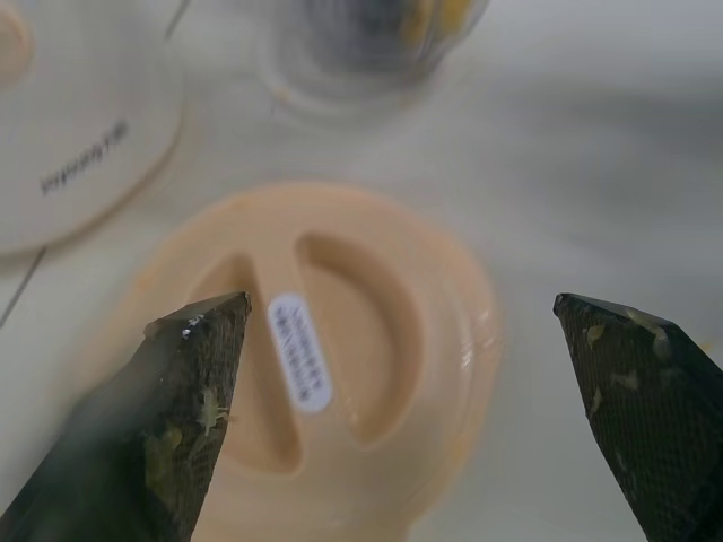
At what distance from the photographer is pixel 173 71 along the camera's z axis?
212 mm

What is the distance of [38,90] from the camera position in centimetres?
13.8

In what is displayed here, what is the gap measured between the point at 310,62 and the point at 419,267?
0.132 metres

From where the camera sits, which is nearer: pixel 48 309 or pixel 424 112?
pixel 48 309

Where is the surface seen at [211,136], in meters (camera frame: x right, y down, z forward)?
(-0.070, -0.065, 0.209)

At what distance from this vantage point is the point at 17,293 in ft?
0.588

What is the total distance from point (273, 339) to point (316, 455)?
3.8 centimetres

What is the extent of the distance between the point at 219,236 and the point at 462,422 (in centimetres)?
10.6

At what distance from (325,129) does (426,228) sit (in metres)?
0.076

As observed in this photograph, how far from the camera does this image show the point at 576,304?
9.1 cm

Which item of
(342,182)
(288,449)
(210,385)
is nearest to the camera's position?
(210,385)

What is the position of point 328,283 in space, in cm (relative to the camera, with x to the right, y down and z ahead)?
(-1.2, 0.4, 16.2)

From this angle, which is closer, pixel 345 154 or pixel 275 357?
pixel 275 357

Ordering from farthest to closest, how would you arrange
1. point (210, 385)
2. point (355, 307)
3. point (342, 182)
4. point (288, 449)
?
1. point (342, 182)
2. point (355, 307)
3. point (288, 449)
4. point (210, 385)

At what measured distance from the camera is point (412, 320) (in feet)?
0.498

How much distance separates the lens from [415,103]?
0.713ft

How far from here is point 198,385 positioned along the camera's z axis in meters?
0.069

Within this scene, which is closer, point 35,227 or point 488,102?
point 35,227

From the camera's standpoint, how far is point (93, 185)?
0.562ft

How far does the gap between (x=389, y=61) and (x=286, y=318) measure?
0.483 ft

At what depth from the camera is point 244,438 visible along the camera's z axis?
0.135 m

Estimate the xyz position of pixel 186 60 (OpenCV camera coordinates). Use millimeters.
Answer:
(-88, -108, 224)

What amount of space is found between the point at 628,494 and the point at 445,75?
205mm
